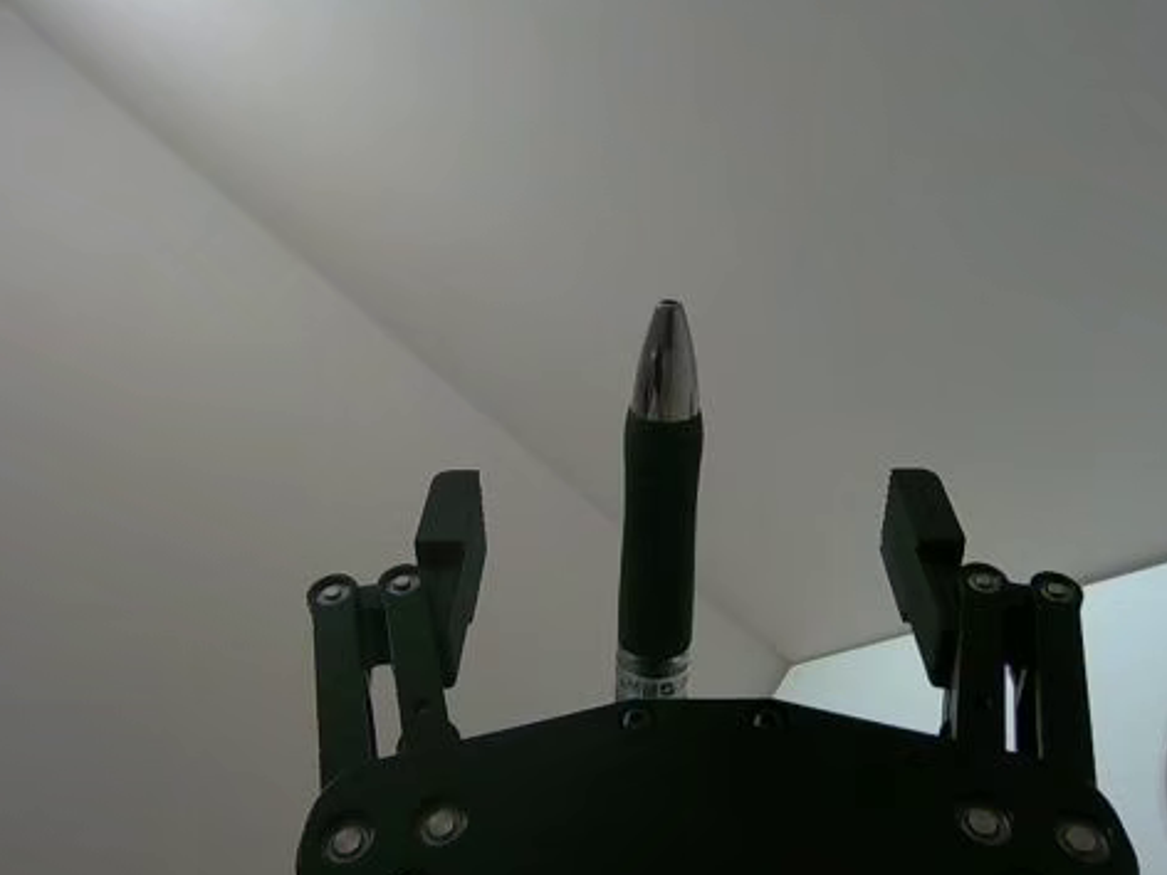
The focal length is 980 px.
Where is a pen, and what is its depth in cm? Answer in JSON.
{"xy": [666, 493], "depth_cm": 13.7}
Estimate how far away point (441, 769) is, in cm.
11.3
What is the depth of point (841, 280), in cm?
50.5
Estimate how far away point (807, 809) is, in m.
0.10
